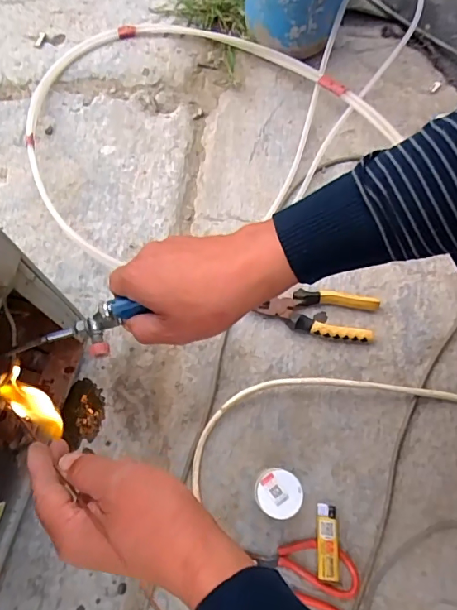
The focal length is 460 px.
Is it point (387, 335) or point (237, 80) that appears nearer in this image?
point (387, 335)

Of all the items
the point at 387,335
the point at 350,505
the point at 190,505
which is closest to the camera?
the point at 190,505

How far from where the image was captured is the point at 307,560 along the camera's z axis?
0.567 meters

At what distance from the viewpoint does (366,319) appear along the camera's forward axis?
65.5 centimetres

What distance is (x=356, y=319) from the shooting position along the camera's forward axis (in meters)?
0.654

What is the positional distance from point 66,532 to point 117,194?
20.53 inches

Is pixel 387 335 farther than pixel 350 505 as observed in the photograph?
Yes

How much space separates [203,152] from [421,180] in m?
0.503

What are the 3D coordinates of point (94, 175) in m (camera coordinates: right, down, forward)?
(-0.213, -0.206, 0.716)

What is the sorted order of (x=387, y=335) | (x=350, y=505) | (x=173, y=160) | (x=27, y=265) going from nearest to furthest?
(x=27, y=265) < (x=350, y=505) < (x=387, y=335) < (x=173, y=160)

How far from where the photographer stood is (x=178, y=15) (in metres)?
0.816

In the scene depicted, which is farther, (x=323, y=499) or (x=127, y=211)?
(x=127, y=211)

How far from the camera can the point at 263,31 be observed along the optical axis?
2.443ft

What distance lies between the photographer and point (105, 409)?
61.1cm

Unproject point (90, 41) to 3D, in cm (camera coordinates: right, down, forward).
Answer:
(-24.1, -45.7, 78.3)

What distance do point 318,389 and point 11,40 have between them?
799 mm

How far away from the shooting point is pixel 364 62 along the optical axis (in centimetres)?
78.7

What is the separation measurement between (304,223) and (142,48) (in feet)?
2.145

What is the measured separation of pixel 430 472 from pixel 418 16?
2.343ft

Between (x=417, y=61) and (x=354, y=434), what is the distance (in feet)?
2.028

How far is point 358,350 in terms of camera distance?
64.4 cm

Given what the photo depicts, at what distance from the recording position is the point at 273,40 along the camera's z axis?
0.746 metres

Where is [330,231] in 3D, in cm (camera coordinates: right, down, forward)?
(6.5, -4.8, 30.4)
